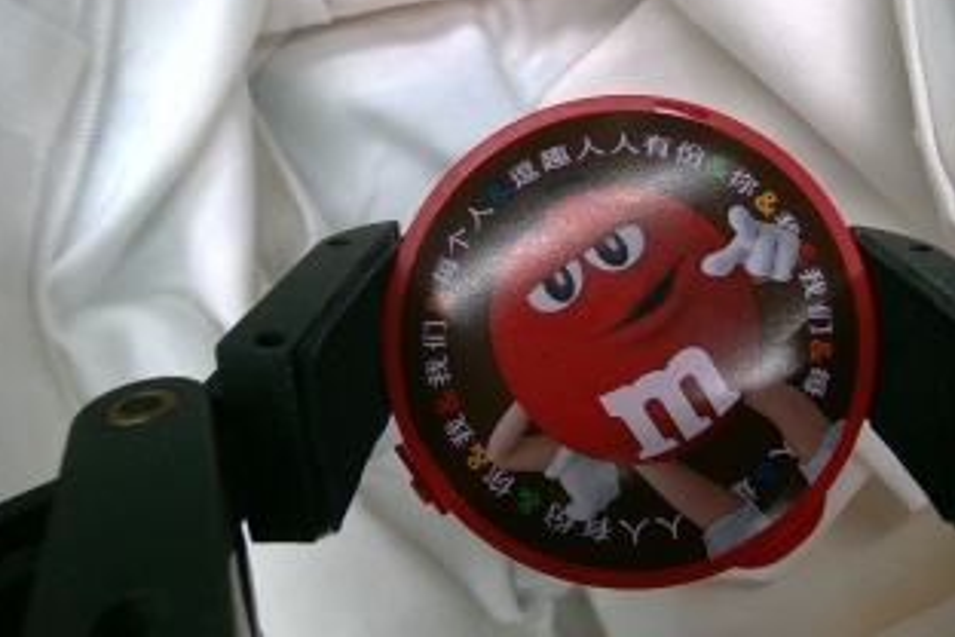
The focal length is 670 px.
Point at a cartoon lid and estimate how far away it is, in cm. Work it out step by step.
Position in the image: (629, 353)
Edges: (630, 96), (630, 586)
Size in pixels = 586 - 96 = 490 px
Actual size: about 5.6 cm
Depth = focal length * actual size / size in pixels = 670 * 5.6 / 490 = 7.7 cm
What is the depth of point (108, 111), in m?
0.153
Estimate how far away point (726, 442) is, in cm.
7.6
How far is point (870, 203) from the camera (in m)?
0.188
